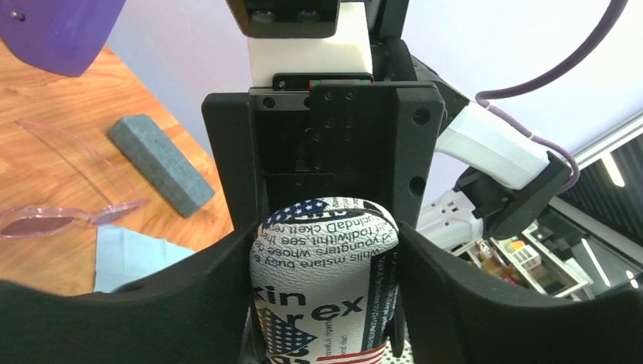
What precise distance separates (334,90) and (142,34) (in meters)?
0.640

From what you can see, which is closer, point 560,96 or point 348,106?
point 348,106

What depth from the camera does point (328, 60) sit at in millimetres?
162

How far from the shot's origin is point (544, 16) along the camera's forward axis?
59.6cm

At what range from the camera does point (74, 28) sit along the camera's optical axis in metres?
0.422

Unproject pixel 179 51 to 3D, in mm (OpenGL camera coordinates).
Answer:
(-274, 253, -648)

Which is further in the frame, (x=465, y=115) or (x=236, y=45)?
(x=236, y=45)

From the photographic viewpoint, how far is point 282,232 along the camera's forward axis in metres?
0.114

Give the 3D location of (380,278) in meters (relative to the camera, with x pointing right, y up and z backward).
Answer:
(0.022, -0.036, -0.124)

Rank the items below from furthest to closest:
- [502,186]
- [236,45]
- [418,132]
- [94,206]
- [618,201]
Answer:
[618,201], [236,45], [502,186], [94,206], [418,132]

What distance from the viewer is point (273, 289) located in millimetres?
119

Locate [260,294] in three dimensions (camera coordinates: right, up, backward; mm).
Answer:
(-23, -41, -123)

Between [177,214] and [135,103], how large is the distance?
225 mm

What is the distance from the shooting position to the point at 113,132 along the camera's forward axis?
1.491 feet

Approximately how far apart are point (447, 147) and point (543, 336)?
0.944 feet

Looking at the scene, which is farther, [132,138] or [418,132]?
[132,138]

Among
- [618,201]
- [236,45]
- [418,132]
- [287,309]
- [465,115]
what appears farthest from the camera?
[618,201]

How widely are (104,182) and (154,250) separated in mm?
103

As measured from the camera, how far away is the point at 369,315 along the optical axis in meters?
0.132

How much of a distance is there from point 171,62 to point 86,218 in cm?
43.5

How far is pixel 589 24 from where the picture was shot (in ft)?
1.969

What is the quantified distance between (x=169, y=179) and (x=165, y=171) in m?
0.013

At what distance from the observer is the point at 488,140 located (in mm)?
324
